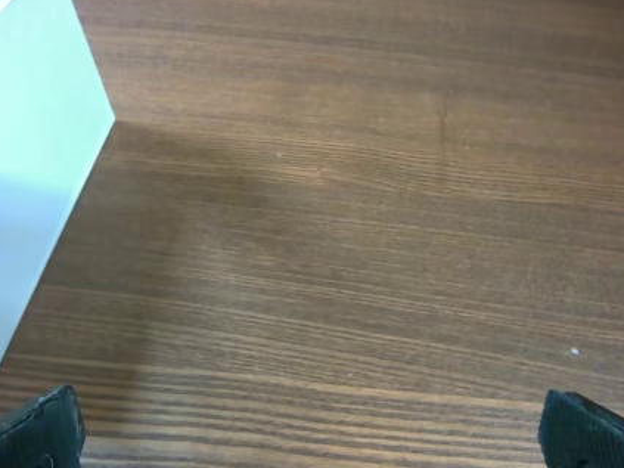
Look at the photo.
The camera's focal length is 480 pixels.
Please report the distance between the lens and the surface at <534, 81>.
35.4 cm.
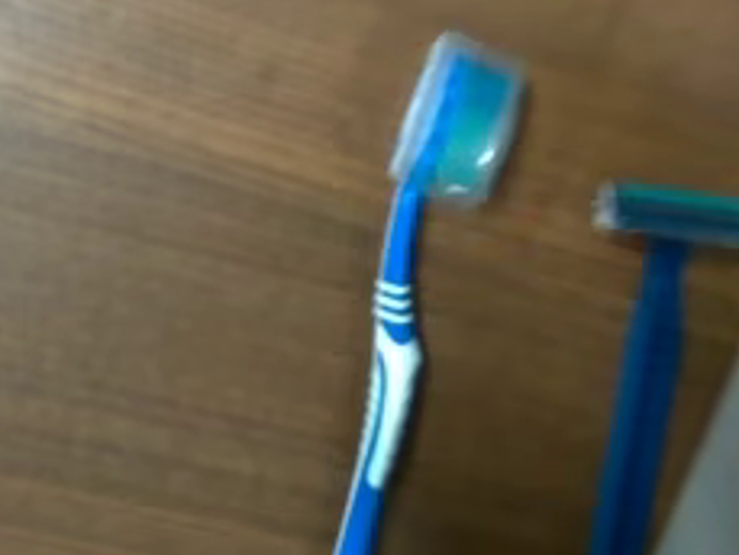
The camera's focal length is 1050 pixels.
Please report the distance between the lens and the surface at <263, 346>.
25.8 cm.
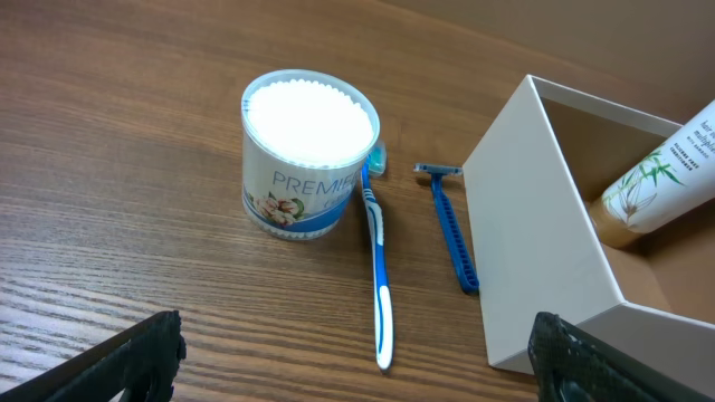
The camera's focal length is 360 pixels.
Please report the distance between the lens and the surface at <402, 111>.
38.0 cm.
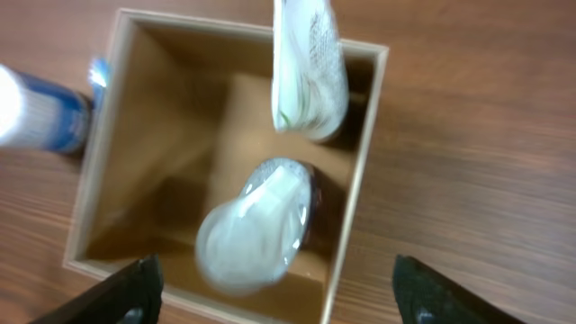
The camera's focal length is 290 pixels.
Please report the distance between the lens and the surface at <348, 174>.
28.1 cm.
